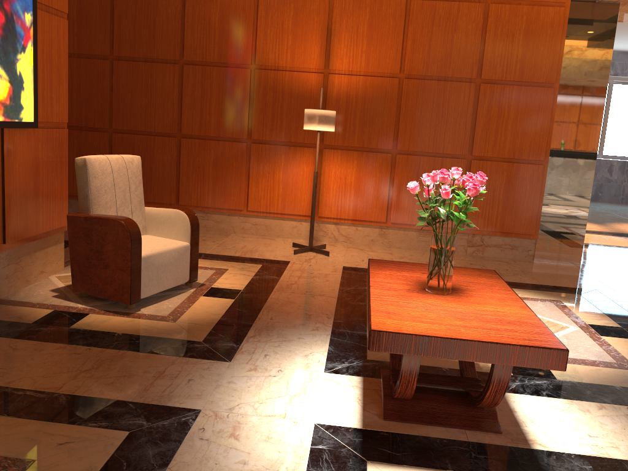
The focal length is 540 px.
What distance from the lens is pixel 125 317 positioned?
342 cm

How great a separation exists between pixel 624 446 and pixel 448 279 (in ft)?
3.34

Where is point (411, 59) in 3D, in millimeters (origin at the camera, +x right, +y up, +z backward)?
(1024, 1628, -5724)

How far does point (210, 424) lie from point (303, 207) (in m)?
3.91

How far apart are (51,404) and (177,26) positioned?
4.57m

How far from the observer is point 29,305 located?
351 centimetres

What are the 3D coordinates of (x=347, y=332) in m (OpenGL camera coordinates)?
(0.21, -0.75, -3.45)

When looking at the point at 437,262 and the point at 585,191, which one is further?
the point at 585,191

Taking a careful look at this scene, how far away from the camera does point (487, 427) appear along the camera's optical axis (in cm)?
241

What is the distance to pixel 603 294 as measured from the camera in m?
4.79

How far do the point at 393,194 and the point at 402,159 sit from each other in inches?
15.4

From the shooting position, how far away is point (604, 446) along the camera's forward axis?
7.66ft

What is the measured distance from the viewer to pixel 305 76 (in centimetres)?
585

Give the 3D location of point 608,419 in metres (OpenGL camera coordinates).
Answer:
(1.40, -0.97, -2.58)

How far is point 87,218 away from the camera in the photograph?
3589 millimetres

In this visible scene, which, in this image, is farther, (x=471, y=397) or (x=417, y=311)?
(x=471, y=397)

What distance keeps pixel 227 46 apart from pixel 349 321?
11.8 feet

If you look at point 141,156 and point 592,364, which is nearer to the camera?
point 592,364

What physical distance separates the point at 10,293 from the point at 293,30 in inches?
148

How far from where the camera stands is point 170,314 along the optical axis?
11.6 feet

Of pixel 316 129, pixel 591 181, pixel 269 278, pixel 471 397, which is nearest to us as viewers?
pixel 471 397

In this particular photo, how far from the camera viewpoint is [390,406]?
8.21ft

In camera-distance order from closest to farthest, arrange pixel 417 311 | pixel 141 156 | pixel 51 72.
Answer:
pixel 417 311 < pixel 51 72 < pixel 141 156
